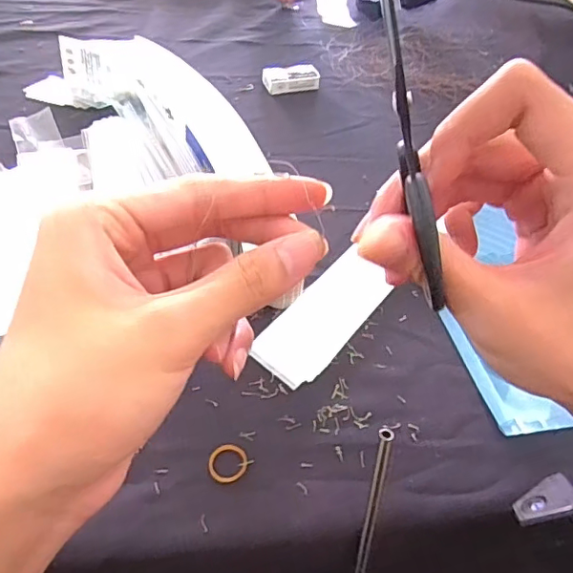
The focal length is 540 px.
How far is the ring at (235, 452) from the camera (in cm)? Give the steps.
Edges: (207, 464), (249, 464)
Actual size ≈ 2.3 cm
Size in pixels = 249 − 207 = 42 px
Distance = focal length × actual size / size in pixels = 540 × 2.3 / 42 = 29.6 cm
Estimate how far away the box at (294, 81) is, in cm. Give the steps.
Edges: (262, 82), (320, 77)
Actual size ≈ 6.4 cm
Size in pixels = √((320 − 262)² + (82 − 77)²) = 58 px
Distance = focal length × actual size / size in pixels = 540 × 6.4 / 58 = 59.6 cm
